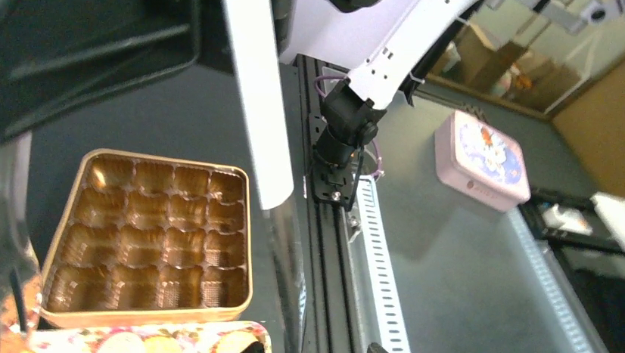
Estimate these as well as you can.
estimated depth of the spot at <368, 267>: 475 mm
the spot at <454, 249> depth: 565 mm
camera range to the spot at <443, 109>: 867 mm
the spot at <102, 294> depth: 320 mm
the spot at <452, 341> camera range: 453 mm
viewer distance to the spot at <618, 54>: 2772 mm
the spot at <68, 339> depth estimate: 297 mm
